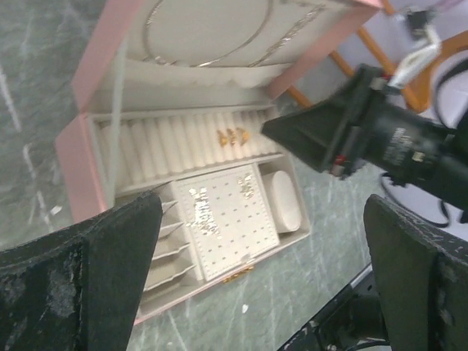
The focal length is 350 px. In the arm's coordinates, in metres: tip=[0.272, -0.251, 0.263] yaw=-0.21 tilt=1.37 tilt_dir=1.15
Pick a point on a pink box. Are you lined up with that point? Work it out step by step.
Pink box: at (217, 27)
Going straight down, the gripper lands at: (69, 250)
Gap right in the image: about 0.025 m
Gap up in the image: about 0.163 m
Image right, in the arm's axes = (cos(yaw), sin(yaw)) = (cos(-0.21), sin(-0.21)) = (0.978, -0.208)
Image up, in the arm's axes = (-sin(yaw), cos(yaw)) = (0.208, 0.978)
Move = gap right * image right + gap up * image up = 0.025 * (0.978, -0.208) + 0.163 * (0.208, 0.978) = (0.058, 0.154) m
Goal = tip + move = (0.272, -0.251) + (0.058, 0.154) = (0.330, -0.097) m
Length of the move = sqrt(0.058^2 + 0.154^2) = 0.165 m
Lined up (within 0.02 m)? 0.165 >= 0.02, so no
